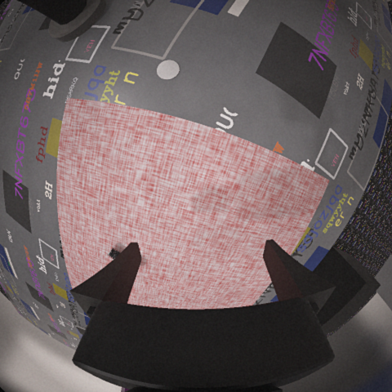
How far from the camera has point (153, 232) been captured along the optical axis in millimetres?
213

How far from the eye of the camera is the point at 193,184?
19.2cm

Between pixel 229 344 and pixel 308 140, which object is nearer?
pixel 229 344

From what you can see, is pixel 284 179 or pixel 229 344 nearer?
pixel 229 344

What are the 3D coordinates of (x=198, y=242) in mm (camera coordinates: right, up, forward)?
(3, -60, 219)

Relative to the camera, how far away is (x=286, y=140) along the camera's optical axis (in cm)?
17.4

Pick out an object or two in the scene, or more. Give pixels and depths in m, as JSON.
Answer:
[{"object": "coin", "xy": [167, 69], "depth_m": 0.145}]

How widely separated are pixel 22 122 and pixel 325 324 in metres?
1.72

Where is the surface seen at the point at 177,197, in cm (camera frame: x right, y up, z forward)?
(-2.1, -0.1, 19.7)

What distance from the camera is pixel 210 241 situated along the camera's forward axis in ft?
0.72

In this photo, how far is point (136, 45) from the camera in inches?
5.23

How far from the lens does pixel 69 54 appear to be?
4.96 inches

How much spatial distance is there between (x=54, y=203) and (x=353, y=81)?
489 millimetres

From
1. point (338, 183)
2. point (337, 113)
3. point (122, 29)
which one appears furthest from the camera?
point (338, 183)

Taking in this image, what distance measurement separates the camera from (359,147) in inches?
6.77

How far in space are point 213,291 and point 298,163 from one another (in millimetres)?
235

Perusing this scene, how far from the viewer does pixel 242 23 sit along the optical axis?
0.12 m

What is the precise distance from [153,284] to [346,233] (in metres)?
1.54
